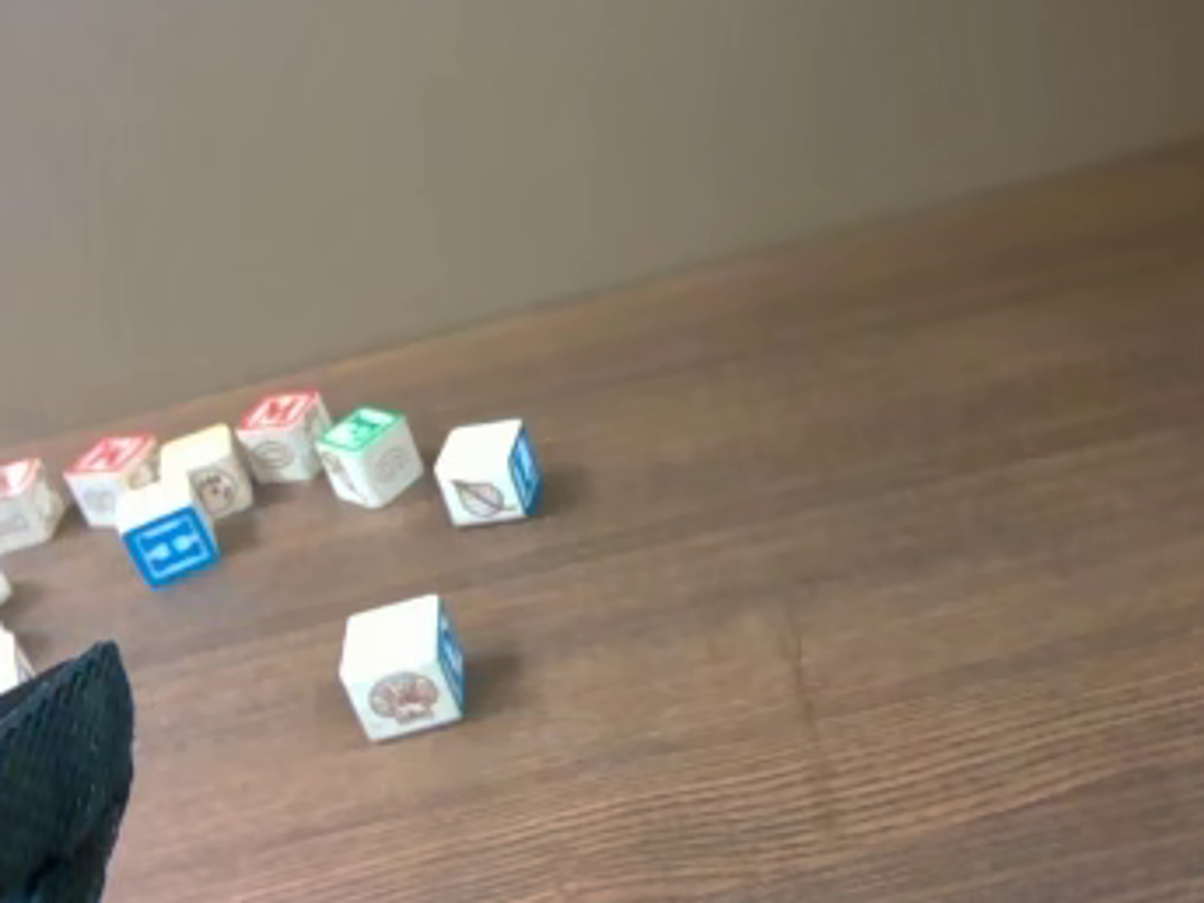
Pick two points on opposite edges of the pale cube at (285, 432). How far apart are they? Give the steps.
Physical size ~ 4.0 cm
Edge pixels: (285, 393), (285, 481)
Size in the image = 481 - 393 = 88 px
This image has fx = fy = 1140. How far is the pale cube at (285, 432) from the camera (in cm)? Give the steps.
Depth = focal length * physical size / size in the image = 1140 * 4.0 / 88 = 51.8 cm
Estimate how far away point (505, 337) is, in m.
0.616
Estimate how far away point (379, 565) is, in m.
0.451
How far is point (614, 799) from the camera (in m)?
0.324
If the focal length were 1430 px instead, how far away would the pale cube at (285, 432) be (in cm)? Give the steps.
Depth = focal length * physical size / size in the image = 1430 * 4.0 / 88 = 65.0 cm
